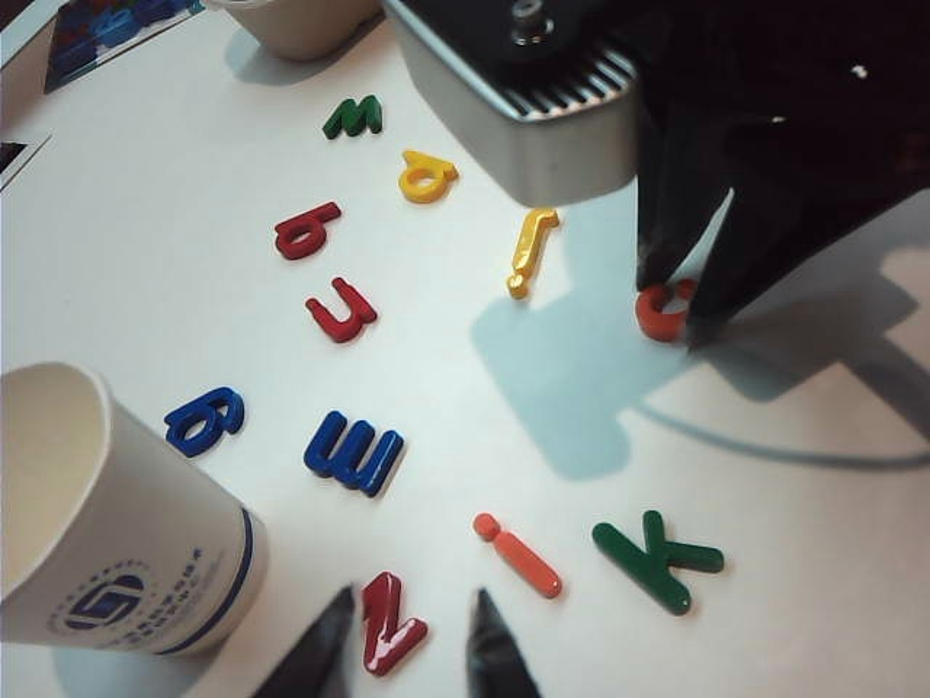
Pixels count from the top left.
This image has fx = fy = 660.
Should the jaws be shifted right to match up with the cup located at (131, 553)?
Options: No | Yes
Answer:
No
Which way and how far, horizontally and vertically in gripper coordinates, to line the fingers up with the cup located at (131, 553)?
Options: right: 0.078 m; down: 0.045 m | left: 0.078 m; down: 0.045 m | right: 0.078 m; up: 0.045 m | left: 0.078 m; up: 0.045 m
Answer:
left: 0.078 m; down: 0.045 m
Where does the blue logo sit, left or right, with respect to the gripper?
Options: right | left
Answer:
left
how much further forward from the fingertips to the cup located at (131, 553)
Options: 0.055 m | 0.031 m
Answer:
0.055 m
